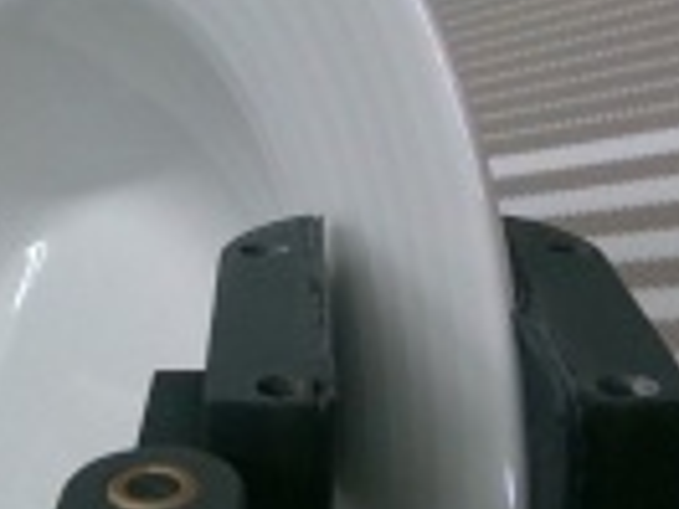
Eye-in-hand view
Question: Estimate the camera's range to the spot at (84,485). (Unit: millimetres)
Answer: 69 mm

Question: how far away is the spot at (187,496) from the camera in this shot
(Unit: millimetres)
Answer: 68 mm

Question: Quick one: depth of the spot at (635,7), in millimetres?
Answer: 412 mm

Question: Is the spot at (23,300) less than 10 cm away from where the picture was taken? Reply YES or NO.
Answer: NO

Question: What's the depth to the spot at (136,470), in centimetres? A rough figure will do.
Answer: 7 cm

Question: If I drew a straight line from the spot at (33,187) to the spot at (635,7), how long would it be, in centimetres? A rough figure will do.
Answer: 28 cm

